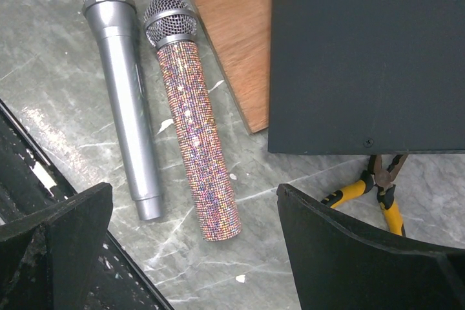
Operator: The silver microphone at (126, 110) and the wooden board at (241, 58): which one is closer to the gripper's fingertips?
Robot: silver microphone
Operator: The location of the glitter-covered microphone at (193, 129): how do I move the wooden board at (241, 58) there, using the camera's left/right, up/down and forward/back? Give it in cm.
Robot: left 5 / down 8 / back 3
